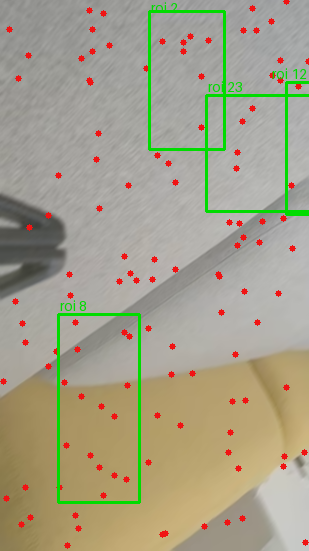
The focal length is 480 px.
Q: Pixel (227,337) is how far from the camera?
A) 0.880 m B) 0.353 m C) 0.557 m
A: A
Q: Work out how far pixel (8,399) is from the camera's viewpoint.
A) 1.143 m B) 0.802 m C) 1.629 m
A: B
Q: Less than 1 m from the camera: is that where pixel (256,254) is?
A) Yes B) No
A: A
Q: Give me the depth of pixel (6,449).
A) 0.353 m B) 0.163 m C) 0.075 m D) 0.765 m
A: D
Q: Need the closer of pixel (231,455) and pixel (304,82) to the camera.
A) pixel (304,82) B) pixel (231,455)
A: A
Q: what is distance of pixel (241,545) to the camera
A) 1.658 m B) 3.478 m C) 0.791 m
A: A
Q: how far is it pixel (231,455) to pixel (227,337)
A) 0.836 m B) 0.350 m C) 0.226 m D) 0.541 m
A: D
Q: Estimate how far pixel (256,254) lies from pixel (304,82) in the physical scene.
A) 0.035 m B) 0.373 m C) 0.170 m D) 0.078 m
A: B
